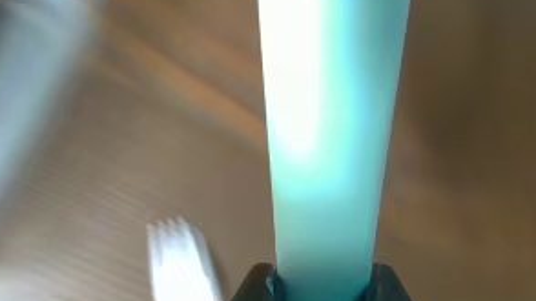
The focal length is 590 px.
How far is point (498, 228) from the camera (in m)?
0.349
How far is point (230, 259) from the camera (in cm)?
31.7
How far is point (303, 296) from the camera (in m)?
0.083
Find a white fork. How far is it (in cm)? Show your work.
Location: (185, 283)
Opposite edges: (153, 297), (217, 282)
Size in the image = √((217 − 153)² + (297 − 282)²) = 66 px
True size ≈ 3.4 cm
Depth = focal length × true size ÷ size in the image = 590 × 3.4 ÷ 66 = 30.4 cm
